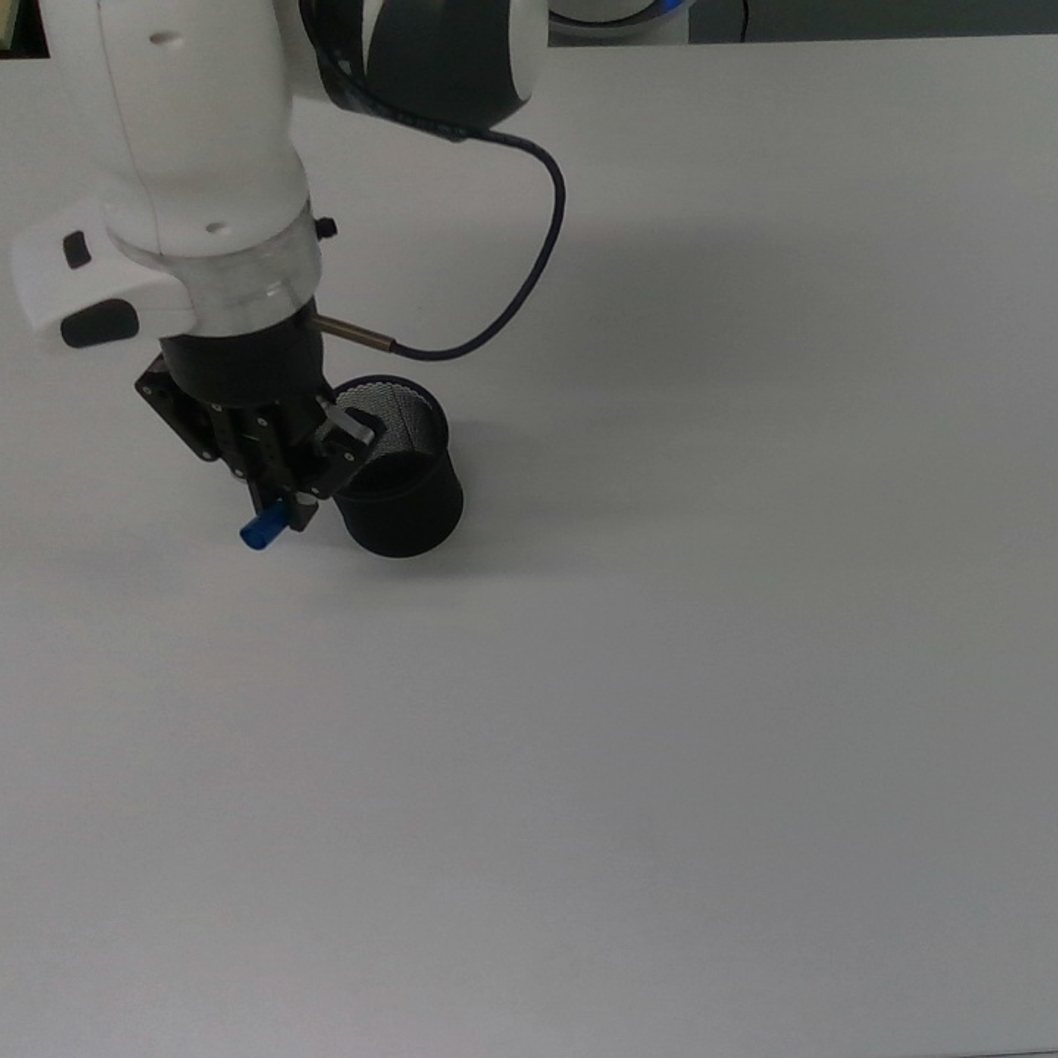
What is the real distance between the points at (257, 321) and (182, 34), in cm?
14.2
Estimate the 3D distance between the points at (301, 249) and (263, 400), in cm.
8.6
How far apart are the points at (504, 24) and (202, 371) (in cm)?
21.6
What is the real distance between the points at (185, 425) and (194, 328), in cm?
13.4
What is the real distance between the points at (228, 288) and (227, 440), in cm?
14.4
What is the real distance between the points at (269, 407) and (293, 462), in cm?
4.3
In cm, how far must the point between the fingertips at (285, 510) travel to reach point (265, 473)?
3.1
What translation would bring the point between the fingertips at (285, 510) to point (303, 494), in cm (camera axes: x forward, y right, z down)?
-3.2, 2.0, -0.9
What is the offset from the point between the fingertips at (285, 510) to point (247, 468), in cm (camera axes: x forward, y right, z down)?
-4.2, -0.7, -2.3
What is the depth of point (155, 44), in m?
0.48
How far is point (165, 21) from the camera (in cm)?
47.2
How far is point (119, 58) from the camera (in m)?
0.48
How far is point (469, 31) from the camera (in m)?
0.54
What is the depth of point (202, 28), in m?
0.48
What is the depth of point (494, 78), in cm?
56.3
